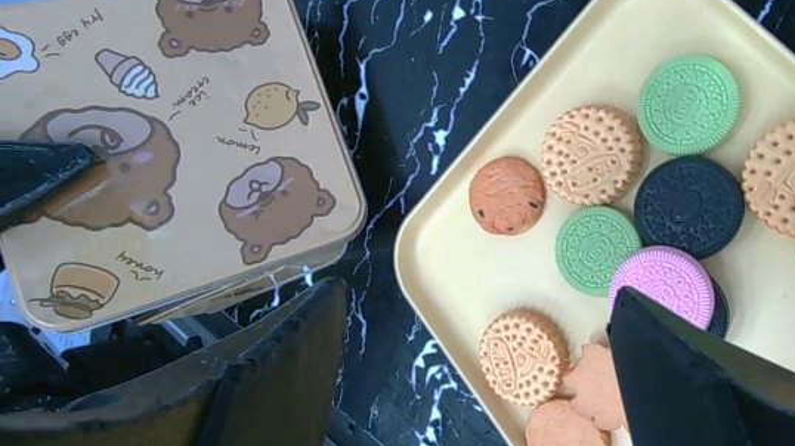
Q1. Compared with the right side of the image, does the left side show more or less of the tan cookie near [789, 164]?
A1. less

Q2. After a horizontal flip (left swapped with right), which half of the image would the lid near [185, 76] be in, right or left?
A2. right

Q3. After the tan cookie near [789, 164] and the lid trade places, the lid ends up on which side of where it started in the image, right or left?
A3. right

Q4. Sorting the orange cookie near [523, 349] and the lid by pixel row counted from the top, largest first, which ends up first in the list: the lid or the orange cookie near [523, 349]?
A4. the orange cookie

